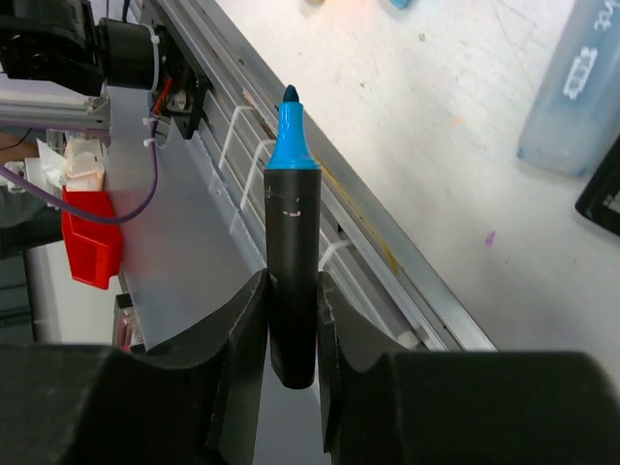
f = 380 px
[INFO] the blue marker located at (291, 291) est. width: 1.7 cm
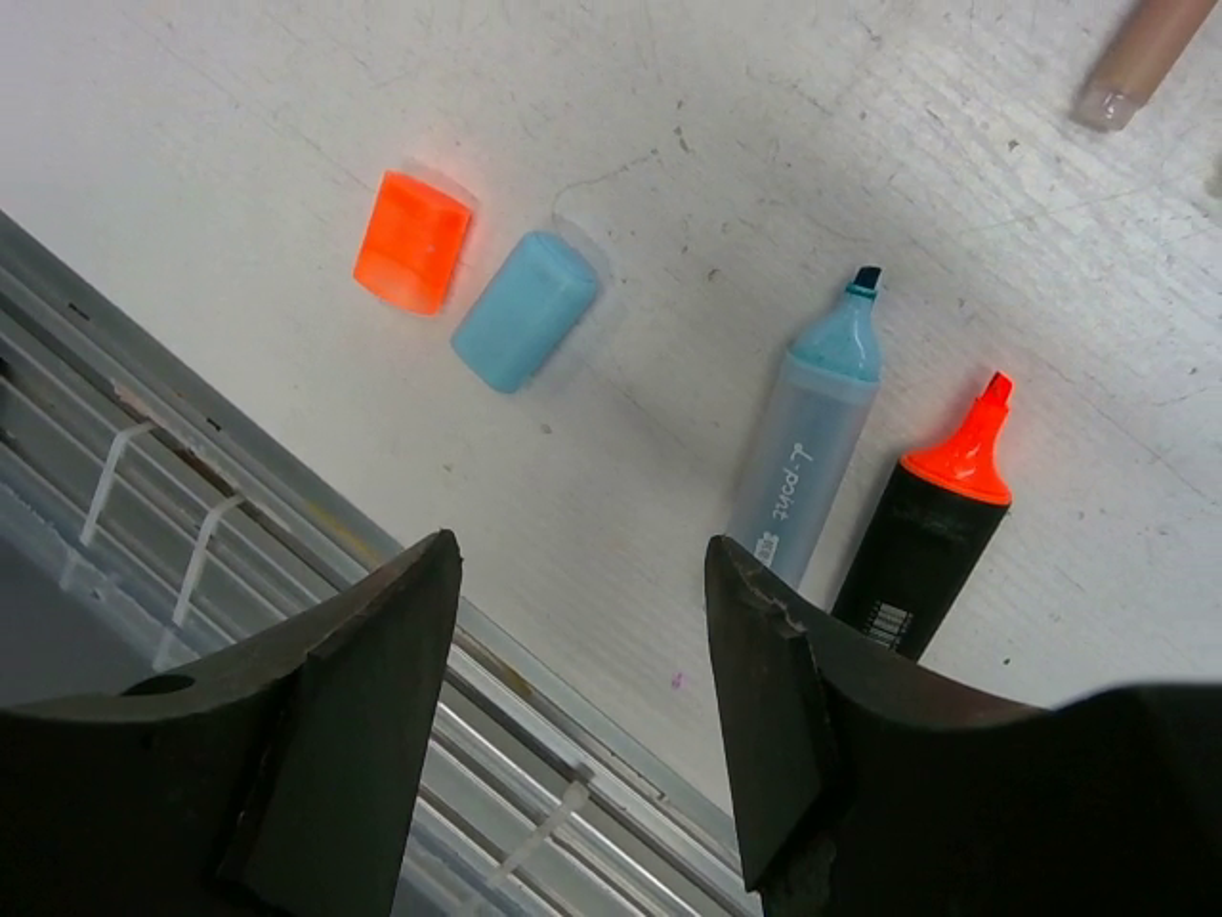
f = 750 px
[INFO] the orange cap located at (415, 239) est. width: 2.7 cm
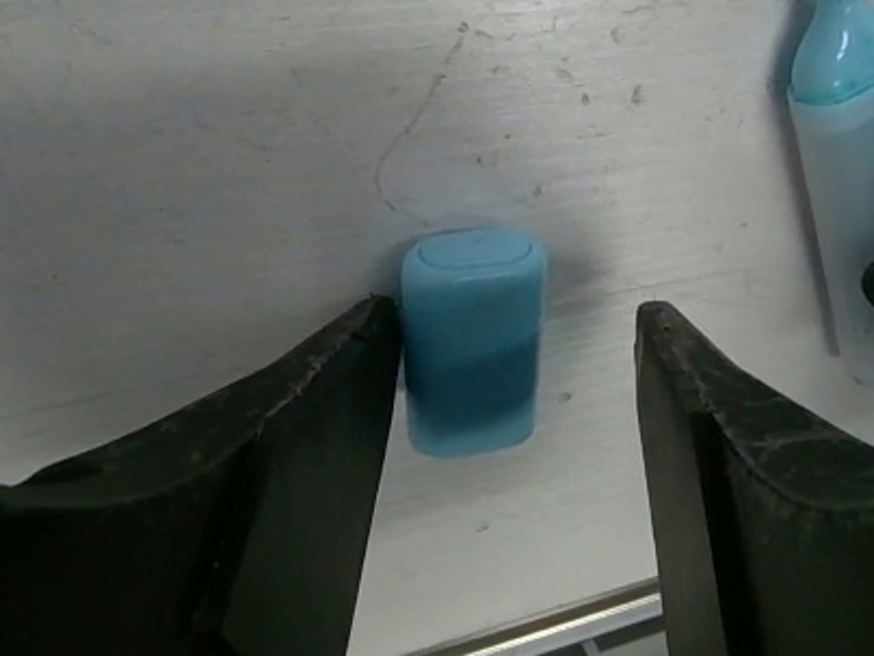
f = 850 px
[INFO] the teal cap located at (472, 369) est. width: 2.2 cm
